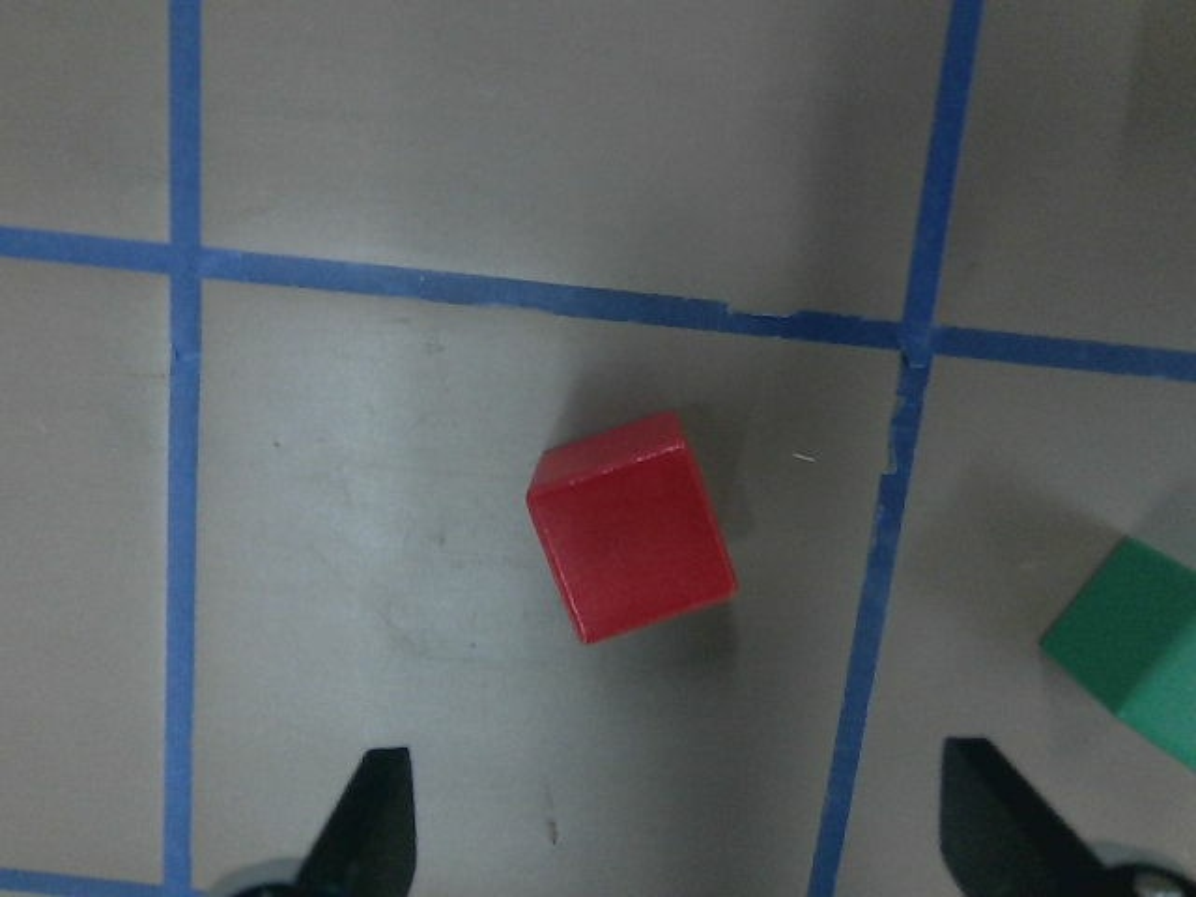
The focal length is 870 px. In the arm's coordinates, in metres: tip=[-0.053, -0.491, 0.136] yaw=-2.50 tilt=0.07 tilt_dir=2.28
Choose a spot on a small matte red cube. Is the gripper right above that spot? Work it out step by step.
Small matte red cube: pixel (621, 509)
Going straight down, the gripper lands at: (648, 602)
Gap right in the picture ≈ -0.007 m
Gap up in the picture ≈ 0.028 m
Picture right, in the arm's axes = (cos(yaw), sin(yaw)) = (cos(-2.50), sin(-2.50)) = (-0.801, -0.598)
Picture up, in the arm's axes = (-sin(yaw), cos(yaw)) = (0.598, -0.801)
Move = gap right × picture right + gap up × picture up = -0.007 × (-0.801, -0.598) + 0.028 × (0.598, -0.801) = (0.022, -0.018) m
New position = tip + move = (-0.053, -0.491) + (0.022, -0.018) = (-0.031, -0.509) m
Distance to move = √(0.022² + (-0.018)²) = 0.028 m
Lined up (within 0.02 m)? 0.028 ≥ 0.02, so no
